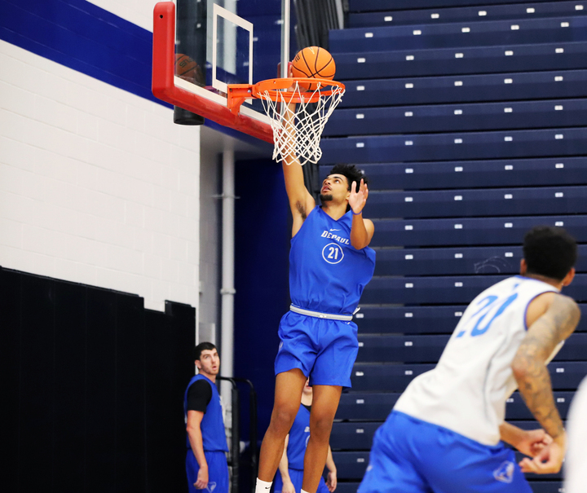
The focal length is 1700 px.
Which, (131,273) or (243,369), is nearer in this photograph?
(131,273)

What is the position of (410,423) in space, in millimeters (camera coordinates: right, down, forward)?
(408, 616, 5914)

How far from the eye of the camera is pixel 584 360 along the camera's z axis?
58.1 feet

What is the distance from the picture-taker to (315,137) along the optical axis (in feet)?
37.4

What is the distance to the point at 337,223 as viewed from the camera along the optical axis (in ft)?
34.6

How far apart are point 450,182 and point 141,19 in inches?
203

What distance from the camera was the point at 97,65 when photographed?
13867 millimetres

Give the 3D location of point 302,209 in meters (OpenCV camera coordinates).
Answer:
(0.06, -0.24, 10.72)

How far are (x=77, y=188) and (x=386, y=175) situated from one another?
20.8 feet

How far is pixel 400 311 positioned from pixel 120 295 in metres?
5.17

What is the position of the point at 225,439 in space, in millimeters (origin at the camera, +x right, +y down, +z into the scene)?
(-595, 1688, 14828)

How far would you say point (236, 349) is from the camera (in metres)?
18.5

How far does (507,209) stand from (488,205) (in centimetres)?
21

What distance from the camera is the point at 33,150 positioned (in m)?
12.4

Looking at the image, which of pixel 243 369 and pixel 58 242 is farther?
pixel 243 369

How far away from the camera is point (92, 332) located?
13.0 meters

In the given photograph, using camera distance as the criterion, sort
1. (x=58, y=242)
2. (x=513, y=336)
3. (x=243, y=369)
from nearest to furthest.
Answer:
(x=513, y=336)
(x=58, y=242)
(x=243, y=369)

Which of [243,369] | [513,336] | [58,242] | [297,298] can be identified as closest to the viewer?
[513,336]

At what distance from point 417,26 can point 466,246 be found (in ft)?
9.69

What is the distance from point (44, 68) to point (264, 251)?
6307 mm

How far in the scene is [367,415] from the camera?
17516 mm

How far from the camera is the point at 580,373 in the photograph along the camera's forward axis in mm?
17375

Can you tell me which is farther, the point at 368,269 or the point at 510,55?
the point at 510,55
